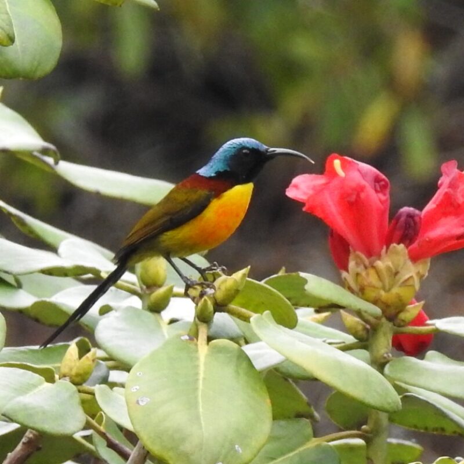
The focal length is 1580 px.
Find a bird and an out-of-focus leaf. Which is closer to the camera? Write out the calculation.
Bird: pixel (191, 214), depth ≈ 75.5 cm
Out-of-focus leaf: pixel (106, 181), depth ≈ 64.2 cm
Comparison: 64.2 < 75.5
Closer: out-of-focus leaf
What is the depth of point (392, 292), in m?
0.541
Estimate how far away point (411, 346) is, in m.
0.567
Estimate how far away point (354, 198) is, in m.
0.554
